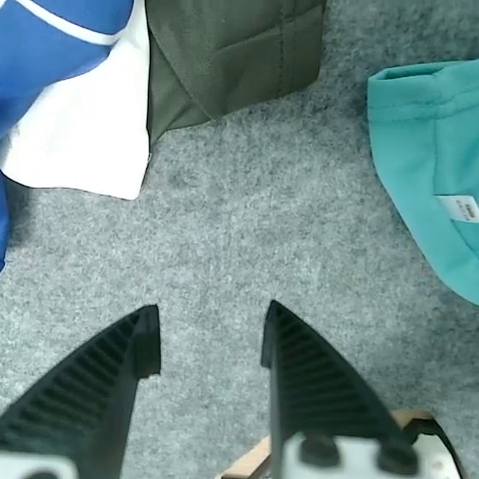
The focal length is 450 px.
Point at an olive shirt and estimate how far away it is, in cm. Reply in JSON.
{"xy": [234, 49], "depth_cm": 16.8}
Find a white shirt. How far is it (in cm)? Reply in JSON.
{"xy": [83, 131], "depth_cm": 17.0}
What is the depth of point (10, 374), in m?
0.231
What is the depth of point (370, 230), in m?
0.206
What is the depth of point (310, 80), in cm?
17.6
